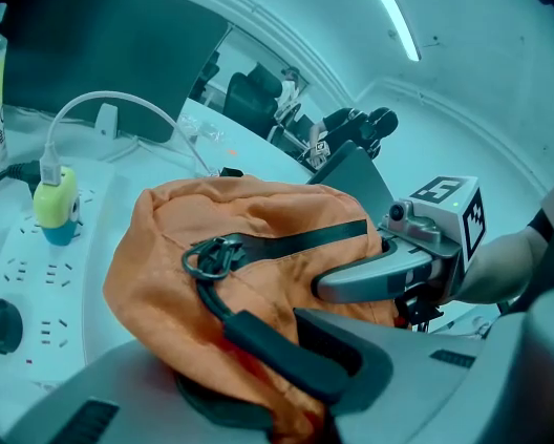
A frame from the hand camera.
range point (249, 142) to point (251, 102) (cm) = 69
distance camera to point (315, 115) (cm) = 290
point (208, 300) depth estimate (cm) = 8
